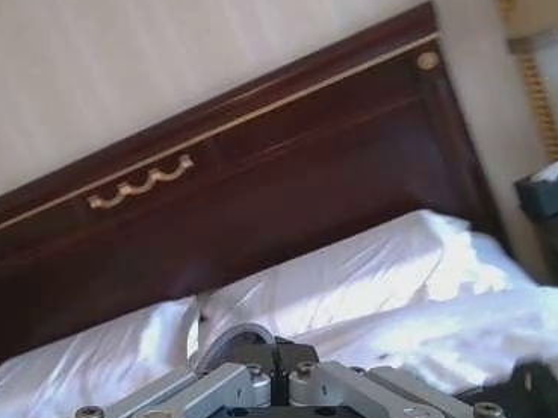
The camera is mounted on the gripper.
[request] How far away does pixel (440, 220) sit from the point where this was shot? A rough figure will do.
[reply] 165 cm.
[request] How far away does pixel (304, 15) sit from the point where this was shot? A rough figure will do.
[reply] 172 cm.
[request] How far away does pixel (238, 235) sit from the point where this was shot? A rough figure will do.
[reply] 186 cm.
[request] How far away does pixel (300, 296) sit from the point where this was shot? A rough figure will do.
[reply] 148 cm.
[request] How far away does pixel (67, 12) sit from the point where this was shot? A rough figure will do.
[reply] 177 cm.
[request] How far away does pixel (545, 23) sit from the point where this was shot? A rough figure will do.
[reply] 139 cm.
